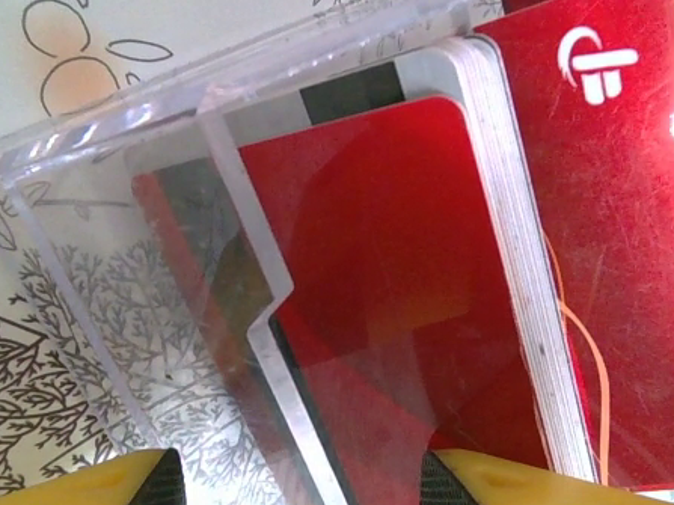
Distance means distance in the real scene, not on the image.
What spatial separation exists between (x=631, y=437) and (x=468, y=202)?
0.057 m

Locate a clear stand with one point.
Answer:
[85,169]

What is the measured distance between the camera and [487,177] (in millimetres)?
66

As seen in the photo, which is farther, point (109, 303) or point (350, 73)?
point (109, 303)

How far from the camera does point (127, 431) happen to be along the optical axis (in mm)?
101

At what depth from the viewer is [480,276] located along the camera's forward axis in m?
0.071

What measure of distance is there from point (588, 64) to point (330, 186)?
0.038 metres

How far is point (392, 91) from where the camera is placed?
66 millimetres

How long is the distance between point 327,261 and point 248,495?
2.51 inches

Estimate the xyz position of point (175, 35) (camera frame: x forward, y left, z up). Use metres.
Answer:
(0.101, 0.028, 0.038)

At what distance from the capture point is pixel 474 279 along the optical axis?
71 millimetres

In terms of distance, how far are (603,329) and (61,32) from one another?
96 mm

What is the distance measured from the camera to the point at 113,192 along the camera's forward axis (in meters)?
0.096

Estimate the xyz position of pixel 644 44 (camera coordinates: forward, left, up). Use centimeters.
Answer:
(7.8, -4.0, 2.7)

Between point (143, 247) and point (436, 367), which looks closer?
point (436, 367)

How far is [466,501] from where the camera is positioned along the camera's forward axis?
0.077 metres

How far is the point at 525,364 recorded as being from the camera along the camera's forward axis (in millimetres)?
75
